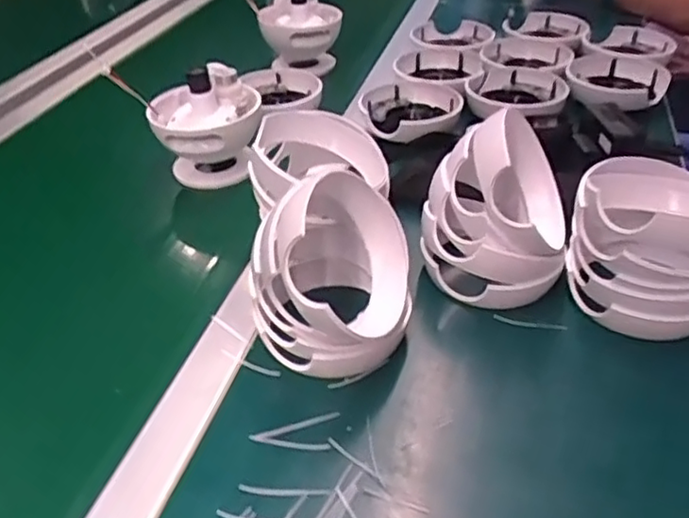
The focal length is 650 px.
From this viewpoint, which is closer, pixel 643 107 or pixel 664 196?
pixel 664 196

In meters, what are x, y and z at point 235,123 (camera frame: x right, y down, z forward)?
(-0.107, -0.133, 0.639)

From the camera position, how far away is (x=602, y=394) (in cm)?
44.3

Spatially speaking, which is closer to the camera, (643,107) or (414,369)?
(414,369)

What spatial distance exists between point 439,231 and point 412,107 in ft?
1.020

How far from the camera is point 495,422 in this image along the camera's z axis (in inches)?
16.72

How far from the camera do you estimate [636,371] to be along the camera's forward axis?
465 mm

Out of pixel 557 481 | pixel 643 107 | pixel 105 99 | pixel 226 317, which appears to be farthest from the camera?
pixel 643 107

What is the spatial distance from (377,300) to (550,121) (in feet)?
1.245

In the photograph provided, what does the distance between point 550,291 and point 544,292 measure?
0.049 feet

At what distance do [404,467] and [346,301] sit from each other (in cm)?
17.7

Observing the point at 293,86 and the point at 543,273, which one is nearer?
the point at 543,273

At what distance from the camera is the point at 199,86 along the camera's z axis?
66.9 centimetres

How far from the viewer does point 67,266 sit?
0.821 metres

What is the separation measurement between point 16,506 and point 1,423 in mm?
112

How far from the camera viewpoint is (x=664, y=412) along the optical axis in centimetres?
43.4

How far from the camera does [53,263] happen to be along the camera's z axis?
2.671 ft

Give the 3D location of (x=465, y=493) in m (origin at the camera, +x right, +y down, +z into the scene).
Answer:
(0.071, 0.138, 0.383)

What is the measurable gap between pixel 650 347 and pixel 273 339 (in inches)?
11.02

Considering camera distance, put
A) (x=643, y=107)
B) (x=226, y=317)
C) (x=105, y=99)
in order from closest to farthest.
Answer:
(x=226, y=317)
(x=105, y=99)
(x=643, y=107)

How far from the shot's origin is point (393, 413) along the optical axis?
437mm

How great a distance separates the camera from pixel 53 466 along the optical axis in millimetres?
883

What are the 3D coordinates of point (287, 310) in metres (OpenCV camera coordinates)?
(-0.039, 0.035, 0.439)
